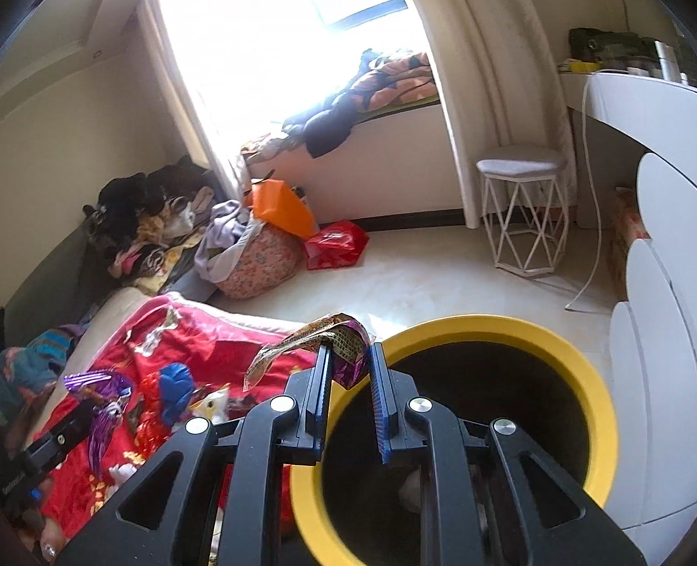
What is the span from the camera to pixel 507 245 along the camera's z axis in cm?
104.0

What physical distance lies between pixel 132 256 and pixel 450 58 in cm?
195.4

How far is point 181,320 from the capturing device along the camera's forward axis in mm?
518

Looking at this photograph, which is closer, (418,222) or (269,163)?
(418,222)

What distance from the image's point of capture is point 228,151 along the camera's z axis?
5.277 feet

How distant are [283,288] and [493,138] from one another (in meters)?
1.294

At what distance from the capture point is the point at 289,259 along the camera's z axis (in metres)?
1.581

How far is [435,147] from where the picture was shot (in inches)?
45.19

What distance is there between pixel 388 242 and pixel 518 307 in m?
0.829

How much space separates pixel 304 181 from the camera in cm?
160.3

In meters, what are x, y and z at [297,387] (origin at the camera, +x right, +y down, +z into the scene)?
(-0.018, 0.036, 0.090)

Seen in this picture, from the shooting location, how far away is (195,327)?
450mm

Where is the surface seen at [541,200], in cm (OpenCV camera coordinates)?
(85.6, -36.7, 97.9)

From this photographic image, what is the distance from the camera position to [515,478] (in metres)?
0.045

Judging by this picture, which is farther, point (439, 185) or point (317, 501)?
point (439, 185)

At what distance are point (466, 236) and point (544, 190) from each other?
1.511ft

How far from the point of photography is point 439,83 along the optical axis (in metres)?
0.768

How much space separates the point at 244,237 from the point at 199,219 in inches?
20.78

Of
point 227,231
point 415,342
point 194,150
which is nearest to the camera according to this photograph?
point 415,342

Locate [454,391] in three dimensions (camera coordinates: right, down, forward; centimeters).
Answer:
(12.0, 12.4, 28.3)

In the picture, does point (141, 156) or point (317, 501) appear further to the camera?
point (141, 156)

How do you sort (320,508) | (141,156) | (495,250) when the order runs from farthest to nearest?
(141,156)
(495,250)
(320,508)

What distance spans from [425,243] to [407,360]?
3.826 feet
